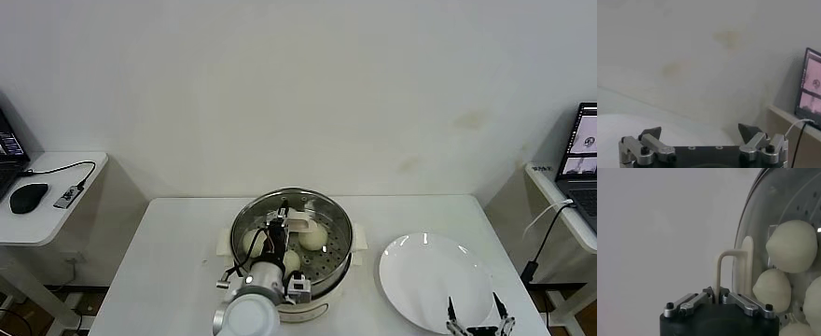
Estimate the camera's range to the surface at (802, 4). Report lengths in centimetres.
Approximately 73.1 centimetres.

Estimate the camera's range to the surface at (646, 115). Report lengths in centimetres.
Approximately 56.0 centimetres.

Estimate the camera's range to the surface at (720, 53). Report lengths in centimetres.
Approximately 69.5 centimetres.

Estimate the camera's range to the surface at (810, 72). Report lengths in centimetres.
Approximately 73.0 centimetres.

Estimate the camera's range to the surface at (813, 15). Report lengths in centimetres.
Approximately 75.0 centimetres.

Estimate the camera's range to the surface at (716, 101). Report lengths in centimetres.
Approximately 72.5 centimetres.

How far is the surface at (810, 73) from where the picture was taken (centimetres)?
Approximately 72.9 centimetres.

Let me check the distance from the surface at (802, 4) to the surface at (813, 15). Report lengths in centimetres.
Approximately 6.4 centimetres.

